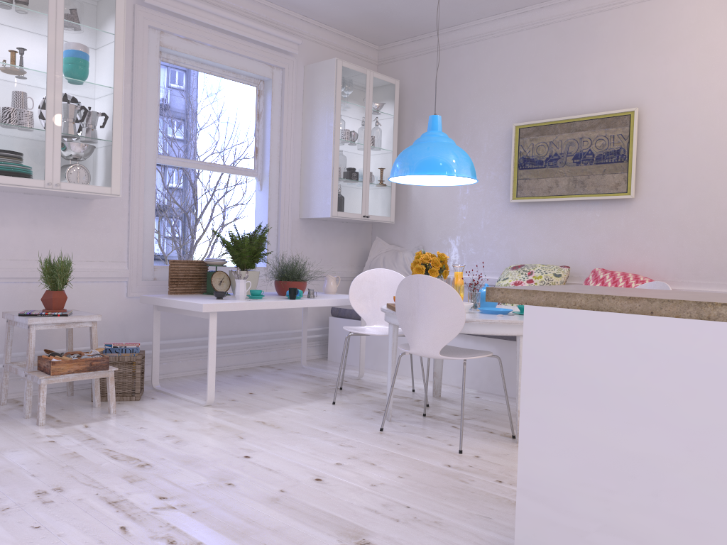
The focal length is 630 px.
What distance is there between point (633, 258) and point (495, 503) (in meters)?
2.68

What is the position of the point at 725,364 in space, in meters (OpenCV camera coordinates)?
(0.85, 0.22, 1.49)

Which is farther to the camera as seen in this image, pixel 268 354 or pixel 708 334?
pixel 268 354

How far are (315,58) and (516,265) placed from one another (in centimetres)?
252

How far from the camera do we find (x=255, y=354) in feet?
16.9

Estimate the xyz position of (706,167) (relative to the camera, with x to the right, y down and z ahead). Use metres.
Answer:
(2.26, -0.69, 4.15)

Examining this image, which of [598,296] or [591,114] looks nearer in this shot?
[598,296]

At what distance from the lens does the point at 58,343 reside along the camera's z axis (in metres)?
4.02

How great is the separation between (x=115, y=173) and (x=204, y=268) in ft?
3.01

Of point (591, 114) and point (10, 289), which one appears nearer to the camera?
point (10, 289)

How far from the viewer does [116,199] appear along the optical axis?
14.0 feet

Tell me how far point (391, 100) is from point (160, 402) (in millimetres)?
3347

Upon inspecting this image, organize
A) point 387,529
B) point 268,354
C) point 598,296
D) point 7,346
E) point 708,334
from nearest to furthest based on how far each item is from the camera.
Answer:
point 708,334 < point 598,296 < point 387,529 < point 7,346 < point 268,354

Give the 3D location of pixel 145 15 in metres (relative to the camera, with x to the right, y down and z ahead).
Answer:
(-1.50, -1.77, 4.35)

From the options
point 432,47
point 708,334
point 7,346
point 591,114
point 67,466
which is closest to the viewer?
point 708,334

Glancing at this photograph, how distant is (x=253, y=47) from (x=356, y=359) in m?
2.67

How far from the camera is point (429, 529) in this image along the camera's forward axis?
2.14 metres

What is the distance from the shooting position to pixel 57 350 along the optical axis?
3.95 meters

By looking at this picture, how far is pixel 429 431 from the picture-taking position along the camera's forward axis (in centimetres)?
337

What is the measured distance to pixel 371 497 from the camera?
2417 millimetres

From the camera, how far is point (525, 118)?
504 cm

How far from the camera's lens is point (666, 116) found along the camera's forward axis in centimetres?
432

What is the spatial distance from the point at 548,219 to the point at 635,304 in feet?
11.1
